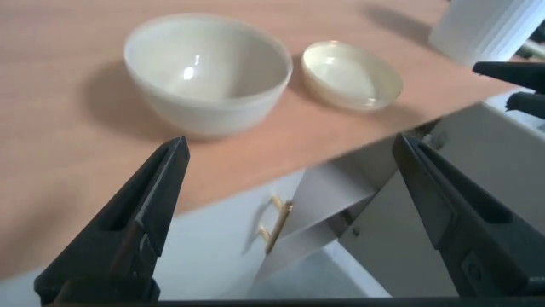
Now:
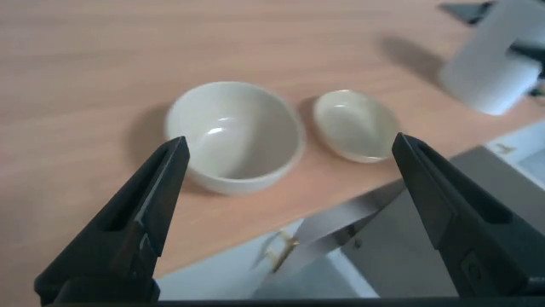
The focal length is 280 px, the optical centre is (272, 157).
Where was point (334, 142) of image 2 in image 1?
[324, 89]
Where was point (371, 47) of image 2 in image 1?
[356, 15]
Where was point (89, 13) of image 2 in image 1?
out of view
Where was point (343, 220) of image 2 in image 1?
[338, 202]
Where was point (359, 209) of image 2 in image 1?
[354, 188]
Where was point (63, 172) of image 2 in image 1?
out of view
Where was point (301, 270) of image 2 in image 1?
[297, 265]
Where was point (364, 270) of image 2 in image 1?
[363, 259]
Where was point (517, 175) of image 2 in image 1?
[521, 130]
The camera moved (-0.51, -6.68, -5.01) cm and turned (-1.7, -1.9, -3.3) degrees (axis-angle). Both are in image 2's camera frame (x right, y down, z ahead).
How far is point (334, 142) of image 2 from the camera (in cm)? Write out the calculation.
In image 1: (324, 89)
Lens distortion: small
Corrected for the turn = (324, 89) rotated by (1.7, 1.9, 3.3) degrees = (338, 83)
Disparity in y = 83 - 142 = -59 px
Pixels from centre = 83 - 157 = -74 px
Depth = (focal length · move down - pixels from centre · move ahead) / disparity = (280 · (-6.68) - (-74) · (-5.01)) / (-59) = (-1870.4 - 370.74) / (-59) = -2241.14 / (-59) = 38.0 cm
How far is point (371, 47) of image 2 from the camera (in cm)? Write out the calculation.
In image 1: (356, 15)
Lens distortion: small
Corrected for the turn = (356, 15) rotated by (1.7, 1.9, 3.3) degrees = (376, 8)
Disparity in y = 8 - 47 = -39 px
Pixels from centre = 8 - 157 = -149 px
Depth = (focal length · move down - pixels from centre · move ahead) / disparity = (280 · (-6.68) - (-149) · (-5.01)) / (-39) = (-1870.4 - 746.49) / (-39) = -2616.89 / (-39) = 67.1 cm
